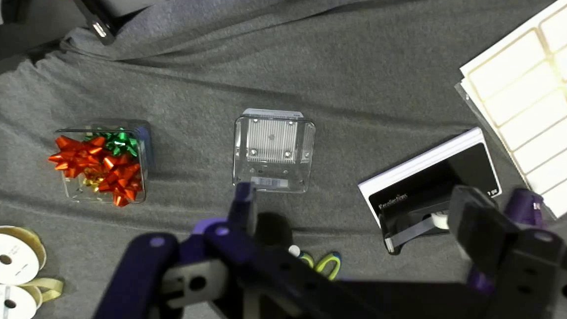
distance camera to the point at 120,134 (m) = 0.476
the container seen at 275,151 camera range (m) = 0.540
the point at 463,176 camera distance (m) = 0.567
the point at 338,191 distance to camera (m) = 0.574
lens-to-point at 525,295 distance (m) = 0.081
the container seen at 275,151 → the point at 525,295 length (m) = 0.465
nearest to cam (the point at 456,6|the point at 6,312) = point at 456,6
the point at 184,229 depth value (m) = 0.590
